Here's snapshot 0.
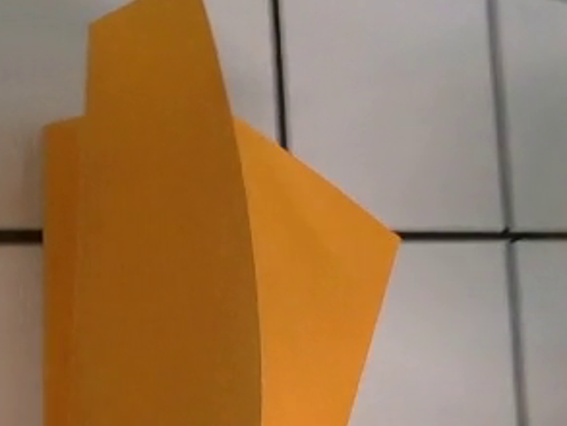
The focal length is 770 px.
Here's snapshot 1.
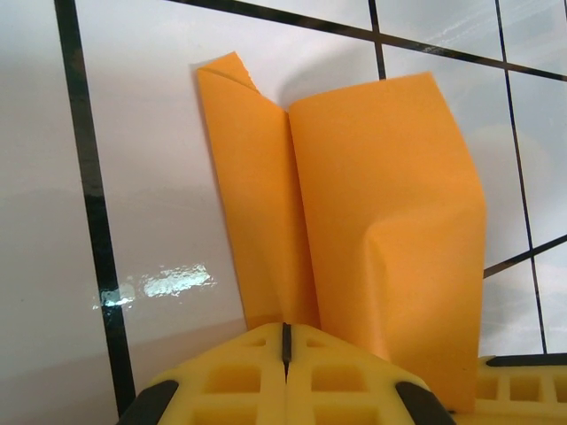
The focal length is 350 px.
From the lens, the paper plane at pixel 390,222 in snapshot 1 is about 8.2 cm away.
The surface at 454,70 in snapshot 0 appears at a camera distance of 27.9 cm.
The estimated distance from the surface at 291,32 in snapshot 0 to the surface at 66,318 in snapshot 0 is 11.3 cm.
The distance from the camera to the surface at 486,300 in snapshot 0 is 27.6 cm.
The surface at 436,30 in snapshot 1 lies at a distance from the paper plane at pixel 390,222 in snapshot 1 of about 11.4 cm.
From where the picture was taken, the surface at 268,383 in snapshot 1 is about 6.4 cm away.
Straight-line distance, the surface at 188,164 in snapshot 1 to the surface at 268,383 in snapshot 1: 5.3 cm.
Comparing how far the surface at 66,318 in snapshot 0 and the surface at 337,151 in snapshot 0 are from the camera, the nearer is the surface at 66,318 in snapshot 0.
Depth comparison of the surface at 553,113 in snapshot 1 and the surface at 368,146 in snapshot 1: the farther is the surface at 553,113 in snapshot 1.
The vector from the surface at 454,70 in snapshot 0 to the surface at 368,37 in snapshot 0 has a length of 4.0 cm.
